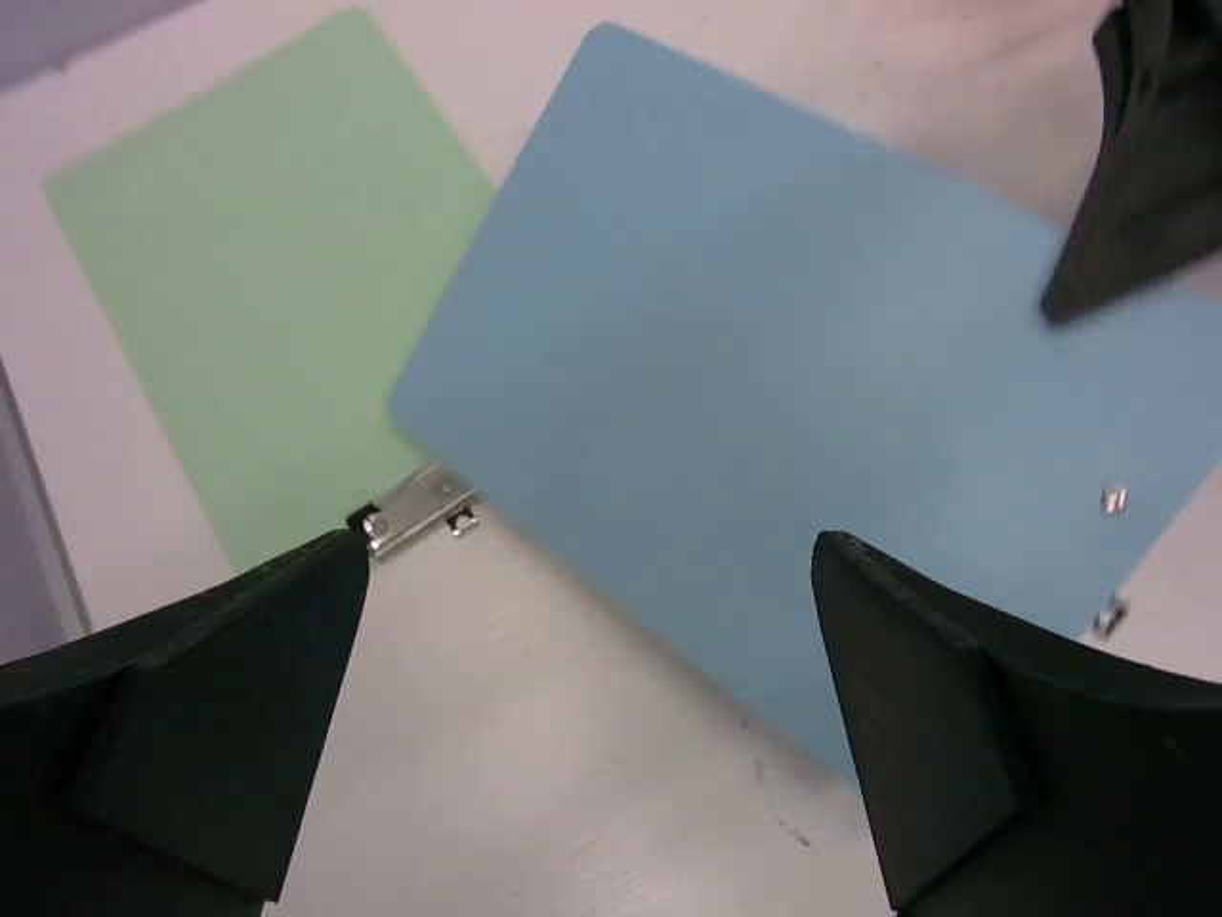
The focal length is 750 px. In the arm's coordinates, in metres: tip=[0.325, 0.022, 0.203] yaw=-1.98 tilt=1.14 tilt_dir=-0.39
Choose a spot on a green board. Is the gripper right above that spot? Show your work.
Green board: at (268, 268)
Spot straight below the gripper: (620, 611)
Error right in the picture ≈ -0.194 m
Error up in the picture ≈ 0.187 m
Picture right, in the arm's axes = (cos(yaw), sin(yaw)) = (cos(-1.98), sin(-1.98)) = (-0.398, -0.917)
Picture up, in the arm's axes = (-sin(yaw), cos(yaw)) = (0.917, -0.398)
Move = error right * picture right + error up * picture up = -0.194 * (-0.398, -0.917) + 0.187 * (0.917, -0.398) = (0.249, 0.103) m
Goal = tip + move = (0.325, 0.022) + (0.249, 0.103) = (0.574, 0.125) m
Distance to move = sqrt(0.249^2 + 0.103^2) = 0.269 m
Lined up (within 0.02 m)? 0.269 >= 0.02, so no
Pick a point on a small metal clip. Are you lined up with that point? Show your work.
Small metal clip: at (411, 516)
Spot straight below the gripper: (620, 611)
Error right in the picture ≈ -0.105 m
Error up in the picture ≈ 0.049 m
Picture right, in the arm's axes = (cos(yaw), sin(yaw)) = (cos(-1.98), sin(-1.98)) = (-0.398, -0.917)
Picture up, in the arm's axes = (-sin(yaw), cos(yaw)) = (0.917, -0.398)
Move = error right * picture right + error up * picture up = -0.105 * (-0.398, -0.917) + 0.049 * (0.917, -0.398) = (0.087, 0.077) m
Goal = tip + move = (0.325, 0.022) + (0.087, 0.077) = (0.412, 0.099) m
Distance to move = sqrt(0.087^2 + 0.077^2) = 0.116 m
Lined up (within 0.02 m)? 0.116 >= 0.02, so no
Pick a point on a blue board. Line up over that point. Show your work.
Blue board: at (802, 363)
Spot straight below the gripper: (620, 611)
Error right in the picture ≈ 0.073 m
Error up in the picture ≈ 0.090 m
Picture right, in the arm's axes = (cos(yaw), sin(yaw)) = (cos(-1.98), sin(-1.98)) = (-0.398, -0.917)
Picture up, in the arm's axes = (-sin(yaw), cos(yaw)) = (0.917, -0.398)
Move = error right * picture right + error up * picture up = 0.073 * (-0.398, -0.917) + 0.090 * (0.917, -0.398) = (0.053, -0.103) m
Goal = tip + move = (0.325, 0.022) + (0.053, -0.103) = (0.378, -0.081) m
Distance to move = sqrt(0.053^2 + (-0.103)^2) = 0.116 m
Lined up before the move (within 0.02 m)? 0.116 >= 0.02, so no
